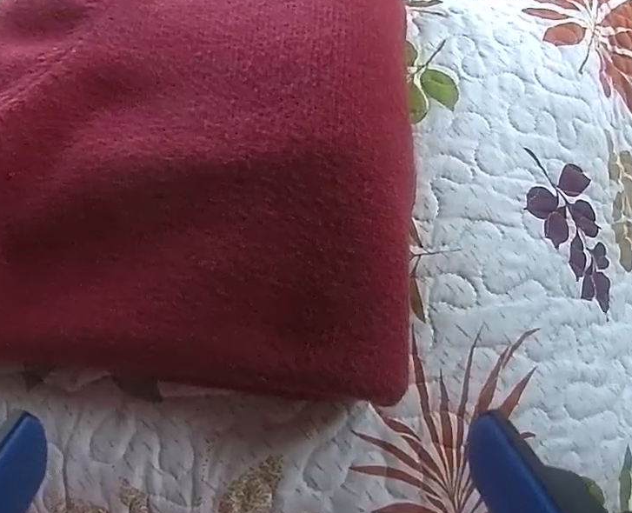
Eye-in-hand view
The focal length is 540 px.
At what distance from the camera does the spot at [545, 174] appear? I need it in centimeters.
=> 28.4 centimeters
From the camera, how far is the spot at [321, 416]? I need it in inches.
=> 8.9 inches
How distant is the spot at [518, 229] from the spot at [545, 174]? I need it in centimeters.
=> 4.6 centimeters
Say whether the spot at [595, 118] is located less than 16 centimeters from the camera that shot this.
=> no
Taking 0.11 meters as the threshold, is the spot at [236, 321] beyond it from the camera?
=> yes
